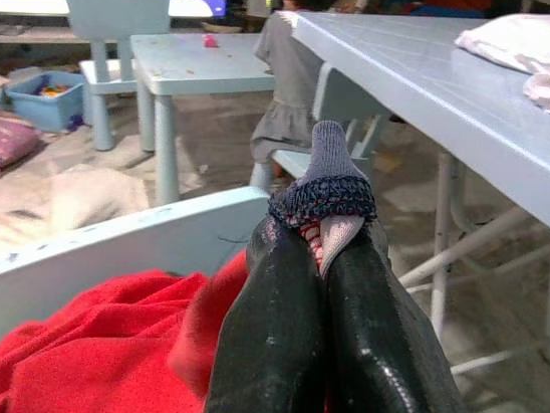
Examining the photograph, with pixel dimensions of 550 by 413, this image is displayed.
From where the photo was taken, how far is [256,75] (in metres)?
1.179

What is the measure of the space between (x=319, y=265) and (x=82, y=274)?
0.314m

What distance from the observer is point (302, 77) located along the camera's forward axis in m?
1.064

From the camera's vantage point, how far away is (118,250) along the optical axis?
1.141 feet

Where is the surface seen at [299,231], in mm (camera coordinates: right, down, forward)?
(5, 5, 77)

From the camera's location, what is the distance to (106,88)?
1434 mm

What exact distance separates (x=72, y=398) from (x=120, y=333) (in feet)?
0.158

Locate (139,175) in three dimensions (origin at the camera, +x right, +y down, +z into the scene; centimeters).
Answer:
(-46.8, -10.6, 141.2)

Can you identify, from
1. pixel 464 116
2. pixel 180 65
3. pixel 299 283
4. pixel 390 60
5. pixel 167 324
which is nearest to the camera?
pixel 299 283

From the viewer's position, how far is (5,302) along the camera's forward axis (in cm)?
30.9

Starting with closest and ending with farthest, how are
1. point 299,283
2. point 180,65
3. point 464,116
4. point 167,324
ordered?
point 299,283
point 167,324
point 464,116
point 180,65

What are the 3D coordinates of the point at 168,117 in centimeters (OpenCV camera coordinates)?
(-29.8, -24.9, 114.6)

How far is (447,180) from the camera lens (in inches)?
28.52

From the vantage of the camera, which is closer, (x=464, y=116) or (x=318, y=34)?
(x=464, y=116)

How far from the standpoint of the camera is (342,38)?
670mm

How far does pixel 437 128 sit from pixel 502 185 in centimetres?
10.6

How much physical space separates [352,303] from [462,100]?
0.456m

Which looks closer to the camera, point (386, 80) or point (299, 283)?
point (299, 283)

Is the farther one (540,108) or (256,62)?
(256,62)

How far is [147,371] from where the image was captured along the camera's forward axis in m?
0.218

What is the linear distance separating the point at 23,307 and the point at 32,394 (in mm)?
124

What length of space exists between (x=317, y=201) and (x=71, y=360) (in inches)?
8.19

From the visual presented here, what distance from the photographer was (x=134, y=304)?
10.55 inches
